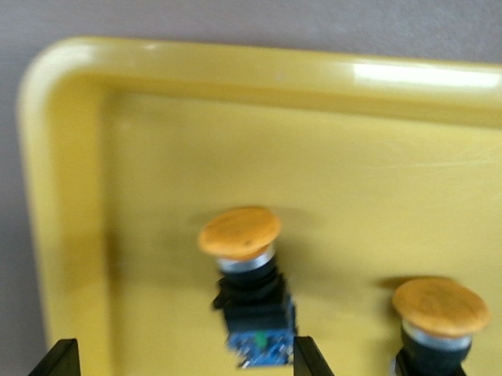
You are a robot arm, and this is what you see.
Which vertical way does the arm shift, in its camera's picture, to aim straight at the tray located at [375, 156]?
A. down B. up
B. up
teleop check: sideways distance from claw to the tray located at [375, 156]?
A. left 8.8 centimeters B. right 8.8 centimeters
B. right 8.8 centimeters
